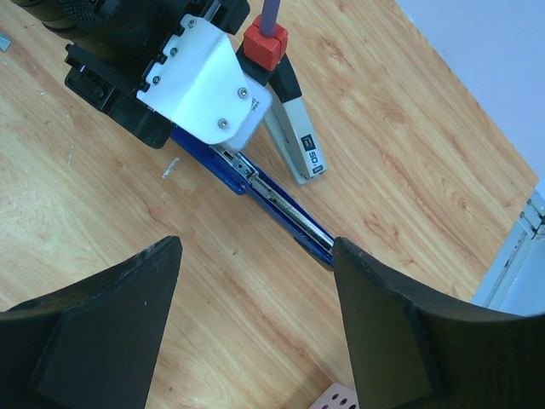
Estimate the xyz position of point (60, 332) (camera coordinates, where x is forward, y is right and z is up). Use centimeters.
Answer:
(6.5, -4.2, -2.6)

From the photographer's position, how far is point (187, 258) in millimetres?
323

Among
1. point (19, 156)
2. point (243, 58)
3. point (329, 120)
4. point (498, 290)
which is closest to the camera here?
point (243, 58)

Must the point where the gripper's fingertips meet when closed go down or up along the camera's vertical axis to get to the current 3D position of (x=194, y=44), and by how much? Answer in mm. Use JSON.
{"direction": "up", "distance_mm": 107}

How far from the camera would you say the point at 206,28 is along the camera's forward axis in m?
0.183

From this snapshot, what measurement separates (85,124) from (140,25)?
0.163 m

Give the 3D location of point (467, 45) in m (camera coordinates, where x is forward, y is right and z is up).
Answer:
(0.460, 0.276, 0.220)

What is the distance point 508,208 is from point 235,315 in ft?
1.414

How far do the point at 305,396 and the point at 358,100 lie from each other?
35.1 cm

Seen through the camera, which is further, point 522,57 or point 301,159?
point 522,57

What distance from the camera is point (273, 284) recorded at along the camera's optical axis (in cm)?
34.7

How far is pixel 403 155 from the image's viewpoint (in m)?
0.436

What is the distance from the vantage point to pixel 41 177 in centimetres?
29.4

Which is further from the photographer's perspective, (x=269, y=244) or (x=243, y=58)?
(x=269, y=244)

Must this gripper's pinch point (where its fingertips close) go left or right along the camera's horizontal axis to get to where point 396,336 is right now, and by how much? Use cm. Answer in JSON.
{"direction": "right", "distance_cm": 3.6}

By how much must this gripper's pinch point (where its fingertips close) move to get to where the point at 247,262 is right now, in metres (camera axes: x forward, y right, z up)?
(0.193, -0.017, -0.042)

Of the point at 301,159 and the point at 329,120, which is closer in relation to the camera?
the point at 301,159

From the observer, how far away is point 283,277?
0.352 meters

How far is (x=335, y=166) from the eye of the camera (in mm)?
398

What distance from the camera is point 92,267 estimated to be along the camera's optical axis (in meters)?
0.295

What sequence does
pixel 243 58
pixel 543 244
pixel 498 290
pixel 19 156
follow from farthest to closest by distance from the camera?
pixel 543 244, pixel 498 290, pixel 19 156, pixel 243 58

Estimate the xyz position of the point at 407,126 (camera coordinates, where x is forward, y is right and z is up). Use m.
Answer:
(0.447, 0.186, 0.103)

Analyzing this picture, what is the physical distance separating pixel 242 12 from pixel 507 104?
44.7 cm

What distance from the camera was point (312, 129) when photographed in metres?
0.346

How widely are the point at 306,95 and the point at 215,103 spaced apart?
0.814ft

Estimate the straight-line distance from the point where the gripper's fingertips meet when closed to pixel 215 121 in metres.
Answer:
0.074

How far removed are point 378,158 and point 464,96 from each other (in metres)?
0.201
